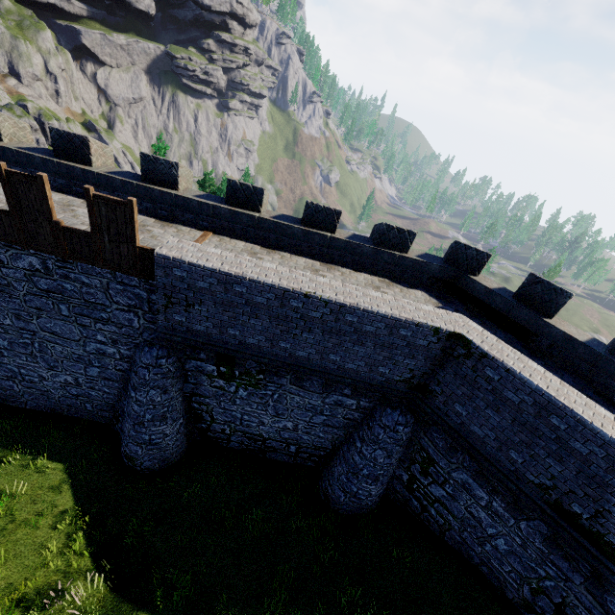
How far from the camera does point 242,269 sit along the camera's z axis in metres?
7.91

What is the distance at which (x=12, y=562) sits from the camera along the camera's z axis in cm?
857

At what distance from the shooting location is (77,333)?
10.1 meters

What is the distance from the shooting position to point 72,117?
60.9m

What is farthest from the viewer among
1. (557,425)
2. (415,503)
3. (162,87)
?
(162,87)

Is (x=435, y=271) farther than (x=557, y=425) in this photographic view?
Yes

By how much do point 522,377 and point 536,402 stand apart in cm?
62

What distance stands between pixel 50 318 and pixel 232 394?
630 cm

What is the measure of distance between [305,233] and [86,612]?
1259cm

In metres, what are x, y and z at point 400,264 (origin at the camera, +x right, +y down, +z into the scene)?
(3.53, -1.63, 11.72)

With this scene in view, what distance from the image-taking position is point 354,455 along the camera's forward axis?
36.3ft

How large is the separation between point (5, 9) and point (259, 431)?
91135 mm

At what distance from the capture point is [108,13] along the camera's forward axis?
217 feet

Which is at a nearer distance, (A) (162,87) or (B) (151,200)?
(B) (151,200)

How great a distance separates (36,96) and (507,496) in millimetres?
84548

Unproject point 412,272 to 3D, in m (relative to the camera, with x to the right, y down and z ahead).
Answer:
(4.07, -1.36, 11.89)

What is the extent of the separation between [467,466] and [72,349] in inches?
529

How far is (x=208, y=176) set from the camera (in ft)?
143

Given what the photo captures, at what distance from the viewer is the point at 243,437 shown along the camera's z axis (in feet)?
41.7

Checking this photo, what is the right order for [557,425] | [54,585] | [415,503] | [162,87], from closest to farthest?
[557,425] < [54,585] < [415,503] < [162,87]

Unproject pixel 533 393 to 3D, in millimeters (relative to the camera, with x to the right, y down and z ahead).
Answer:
(5272, 2004, 7164)

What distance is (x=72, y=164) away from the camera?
1049cm

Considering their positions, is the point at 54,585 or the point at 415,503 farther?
the point at 415,503
